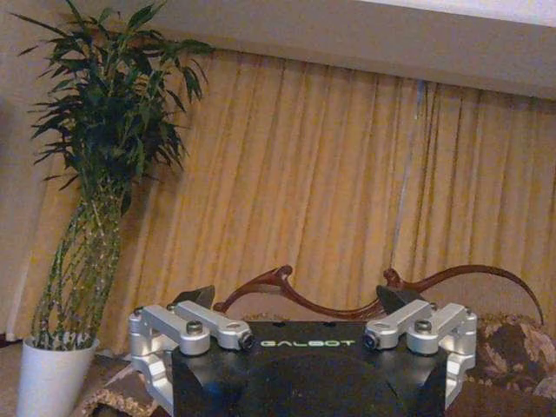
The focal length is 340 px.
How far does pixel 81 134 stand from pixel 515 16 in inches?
85.89

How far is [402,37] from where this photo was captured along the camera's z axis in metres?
1.929

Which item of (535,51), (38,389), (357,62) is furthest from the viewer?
(357,62)

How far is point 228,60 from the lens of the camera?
2.509 metres

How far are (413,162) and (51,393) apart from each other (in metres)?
2.469

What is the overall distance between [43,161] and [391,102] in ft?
8.110

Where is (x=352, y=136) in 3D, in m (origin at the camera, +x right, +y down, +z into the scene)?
(0.516, -0.537, 2.422)

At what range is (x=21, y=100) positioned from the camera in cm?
211.3

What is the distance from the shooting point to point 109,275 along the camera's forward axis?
1.806 meters

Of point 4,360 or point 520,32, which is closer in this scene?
point 520,32

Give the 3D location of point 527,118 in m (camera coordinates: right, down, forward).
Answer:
(1.777, -0.672, 2.425)

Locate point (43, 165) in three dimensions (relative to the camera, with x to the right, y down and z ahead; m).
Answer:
(-1.637, -0.326, 2.351)

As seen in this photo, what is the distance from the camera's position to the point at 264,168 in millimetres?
2415

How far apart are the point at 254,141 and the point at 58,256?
1.397m

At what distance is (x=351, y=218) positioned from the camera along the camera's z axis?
236.9 cm

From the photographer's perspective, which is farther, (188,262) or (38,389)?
(188,262)

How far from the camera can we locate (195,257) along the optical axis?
93.67 inches

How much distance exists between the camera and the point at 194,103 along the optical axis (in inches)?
97.65

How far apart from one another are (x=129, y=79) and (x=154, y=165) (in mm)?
813

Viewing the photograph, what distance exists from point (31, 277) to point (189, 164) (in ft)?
4.393

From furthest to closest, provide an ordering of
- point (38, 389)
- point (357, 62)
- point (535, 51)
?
point (357, 62) → point (535, 51) → point (38, 389)

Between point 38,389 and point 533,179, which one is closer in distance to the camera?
point 38,389

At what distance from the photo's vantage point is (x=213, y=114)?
246.9 cm
